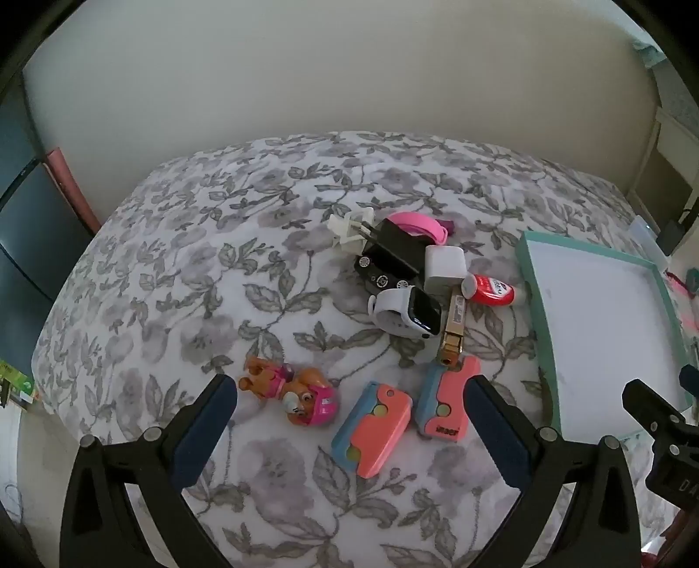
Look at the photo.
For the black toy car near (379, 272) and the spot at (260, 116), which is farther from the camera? the spot at (260, 116)
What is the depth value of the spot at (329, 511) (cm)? about 15.9 cm
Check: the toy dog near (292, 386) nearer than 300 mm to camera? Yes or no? yes
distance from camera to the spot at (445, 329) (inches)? about 7.7 in
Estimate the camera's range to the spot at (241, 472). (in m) about 0.180 m
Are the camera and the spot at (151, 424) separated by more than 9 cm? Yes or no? yes
